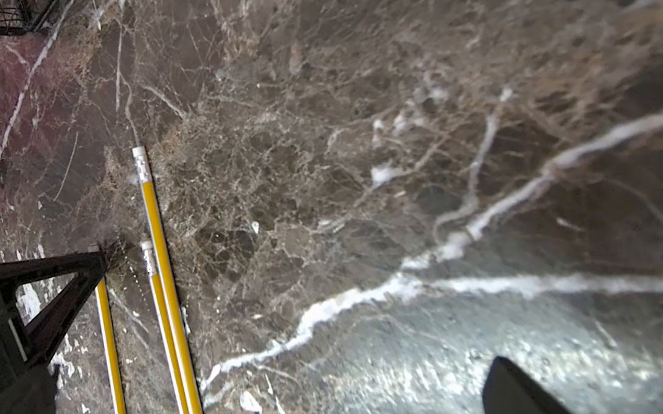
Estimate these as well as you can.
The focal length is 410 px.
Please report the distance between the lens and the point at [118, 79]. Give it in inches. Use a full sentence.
The point at [118, 79] appears at a camera distance of 9 inches.
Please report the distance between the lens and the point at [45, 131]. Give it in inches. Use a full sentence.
The point at [45, 131] appears at a camera distance of 10 inches.
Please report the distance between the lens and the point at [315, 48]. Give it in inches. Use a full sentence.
The point at [315, 48] appears at a camera distance of 6 inches.
